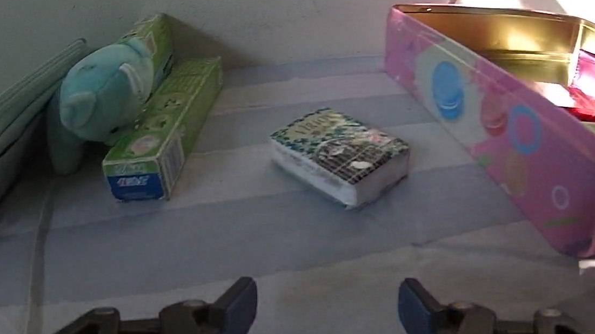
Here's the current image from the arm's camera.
Looking at the frame, which way is the teal plush toy @ (101, 100) from the small tissue pack @ (341, 156), up or down?
=> up
State which way the pink macaron biscuit tin @ (541, 148) must move sideways for it to be horizontally centred in the photo.
=> left
Which side is the pink macaron biscuit tin @ (541, 148) on compared to the teal plush toy @ (101, 100) in the image, right or left?
=> right
Which side of the image would the pink macaron biscuit tin @ (541, 148) move toward on its way to the small tissue pack @ (341, 156), the left or the right?
=> left
